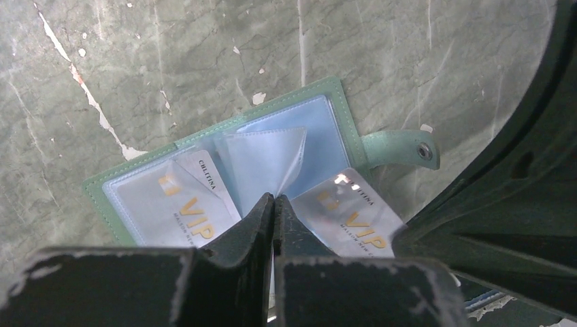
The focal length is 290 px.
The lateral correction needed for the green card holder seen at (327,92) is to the right.
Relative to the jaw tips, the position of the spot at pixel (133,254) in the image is lower.
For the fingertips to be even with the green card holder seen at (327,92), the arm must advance 62 millimeters.
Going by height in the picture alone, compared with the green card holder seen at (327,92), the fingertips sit lower.
